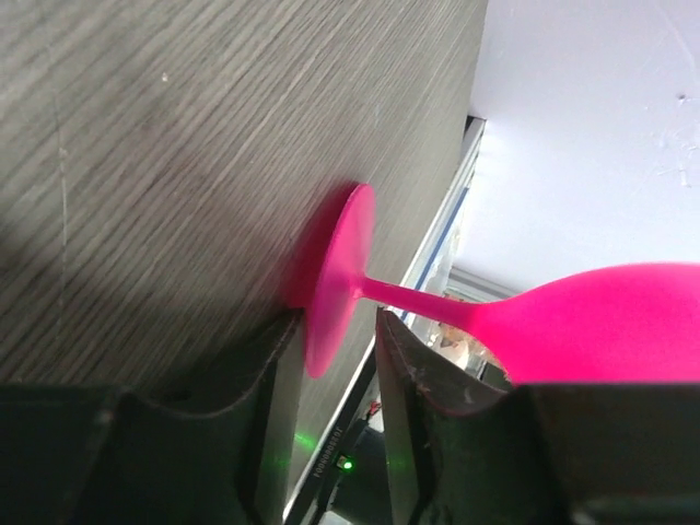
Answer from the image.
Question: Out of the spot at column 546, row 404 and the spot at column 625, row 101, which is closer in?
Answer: The spot at column 546, row 404.

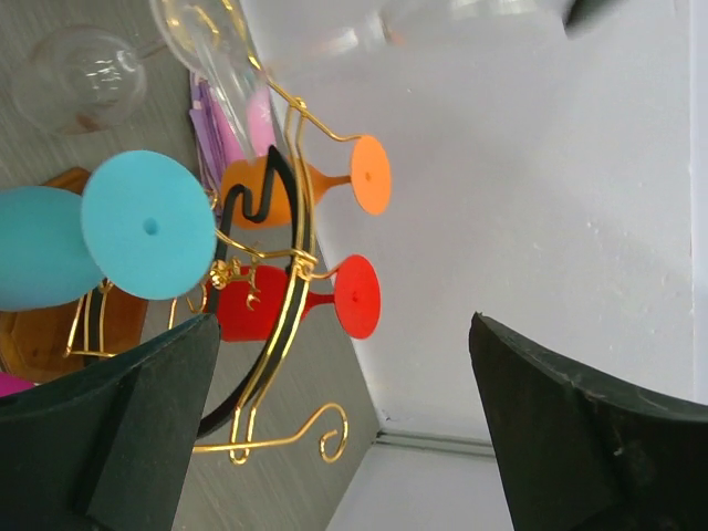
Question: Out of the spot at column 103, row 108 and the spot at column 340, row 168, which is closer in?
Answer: The spot at column 103, row 108.

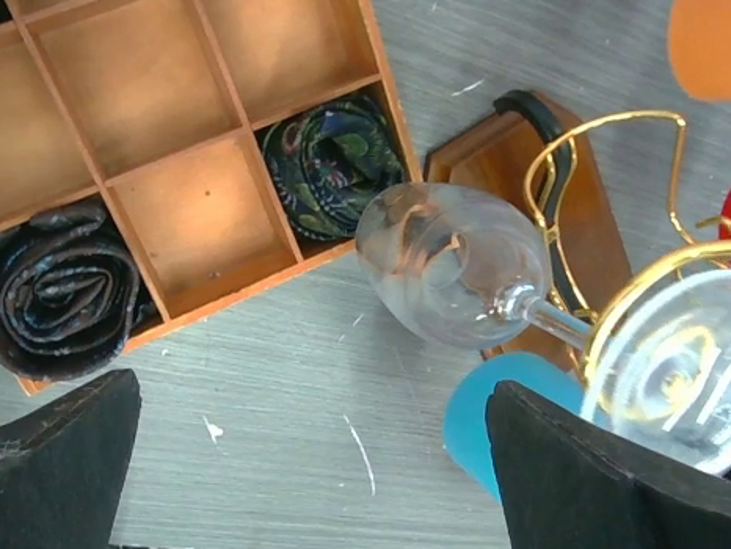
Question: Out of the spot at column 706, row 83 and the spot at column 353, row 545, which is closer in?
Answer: The spot at column 706, row 83.

